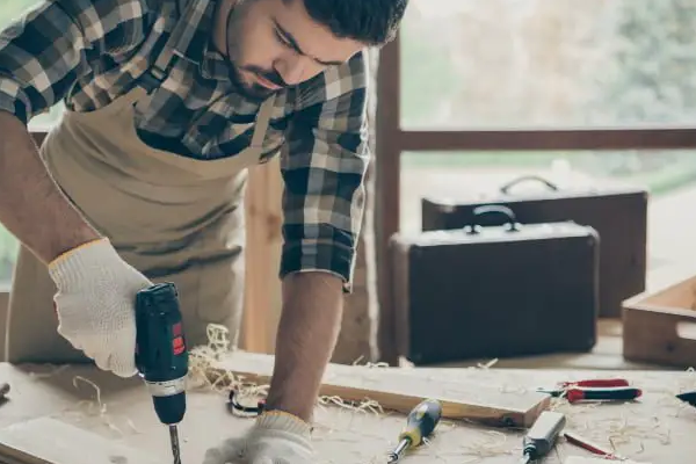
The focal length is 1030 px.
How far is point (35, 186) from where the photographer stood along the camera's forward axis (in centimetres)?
156

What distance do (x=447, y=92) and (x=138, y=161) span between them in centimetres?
158

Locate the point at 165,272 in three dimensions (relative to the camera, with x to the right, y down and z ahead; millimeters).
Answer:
(-405, 89, 2261)

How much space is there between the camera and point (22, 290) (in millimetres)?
2228

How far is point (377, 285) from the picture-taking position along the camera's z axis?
345cm

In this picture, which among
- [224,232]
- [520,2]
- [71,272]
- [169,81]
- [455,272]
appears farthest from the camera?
[520,2]

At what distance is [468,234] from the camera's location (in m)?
2.94

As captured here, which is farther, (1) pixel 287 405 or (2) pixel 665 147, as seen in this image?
(2) pixel 665 147

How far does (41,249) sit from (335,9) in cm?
58

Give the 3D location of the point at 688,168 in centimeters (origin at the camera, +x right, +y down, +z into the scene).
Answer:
(115, -21, 352)

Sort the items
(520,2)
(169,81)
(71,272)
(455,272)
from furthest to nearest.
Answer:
(520,2) > (455,272) > (169,81) > (71,272)

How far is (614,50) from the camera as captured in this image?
344cm

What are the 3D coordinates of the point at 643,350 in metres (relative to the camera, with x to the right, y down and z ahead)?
(0.81, 0.33, 2.84)

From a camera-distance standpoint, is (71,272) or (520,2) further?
(520,2)

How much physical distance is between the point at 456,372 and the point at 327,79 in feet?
2.09

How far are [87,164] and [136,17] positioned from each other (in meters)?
0.54

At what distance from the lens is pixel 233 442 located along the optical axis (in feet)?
5.19

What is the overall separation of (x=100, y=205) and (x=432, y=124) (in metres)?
1.53

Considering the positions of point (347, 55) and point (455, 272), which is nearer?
point (347, 55)

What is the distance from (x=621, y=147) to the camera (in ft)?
11.2

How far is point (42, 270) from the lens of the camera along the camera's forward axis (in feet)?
7.28

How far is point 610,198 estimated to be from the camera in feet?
10.5

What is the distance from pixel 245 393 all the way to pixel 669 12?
2205mm
